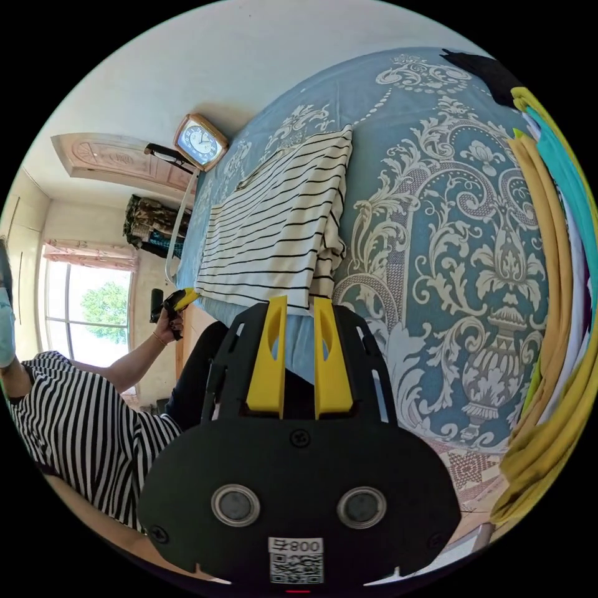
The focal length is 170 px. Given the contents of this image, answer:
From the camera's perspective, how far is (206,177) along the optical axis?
103.4cm

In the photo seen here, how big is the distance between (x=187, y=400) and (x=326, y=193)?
0.648 meters

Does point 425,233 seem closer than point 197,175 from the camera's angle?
Yes

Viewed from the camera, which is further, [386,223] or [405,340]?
[386,223]

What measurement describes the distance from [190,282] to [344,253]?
888 millimetres

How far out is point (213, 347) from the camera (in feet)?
1.606

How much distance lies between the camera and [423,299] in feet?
0.559

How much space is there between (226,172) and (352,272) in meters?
0.951

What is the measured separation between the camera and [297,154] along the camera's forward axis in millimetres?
311

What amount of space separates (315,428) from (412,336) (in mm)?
176

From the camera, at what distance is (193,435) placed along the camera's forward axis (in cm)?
4.1

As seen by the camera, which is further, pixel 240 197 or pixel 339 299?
pixel 240 197

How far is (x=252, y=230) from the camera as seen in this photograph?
424 millimetres

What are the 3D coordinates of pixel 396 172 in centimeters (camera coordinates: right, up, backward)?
(14.3, 19.6, -19.5)

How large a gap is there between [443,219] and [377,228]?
0.091 meters

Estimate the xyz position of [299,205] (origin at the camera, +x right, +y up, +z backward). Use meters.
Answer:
(-0.002, 0.169, -0.276)

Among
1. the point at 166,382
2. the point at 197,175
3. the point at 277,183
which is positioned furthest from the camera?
the point at 166,382

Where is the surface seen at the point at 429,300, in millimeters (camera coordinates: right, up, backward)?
(144, 3, -165)

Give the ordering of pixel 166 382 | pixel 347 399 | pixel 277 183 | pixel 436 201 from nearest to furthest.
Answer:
pixel 347 399
pixel 436 201
pixel 277 183
pixel 166 382

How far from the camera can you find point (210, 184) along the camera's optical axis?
2.997 feet

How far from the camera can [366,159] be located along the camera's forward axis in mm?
227

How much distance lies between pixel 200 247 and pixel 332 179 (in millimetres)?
788

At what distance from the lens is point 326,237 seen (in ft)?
0.779
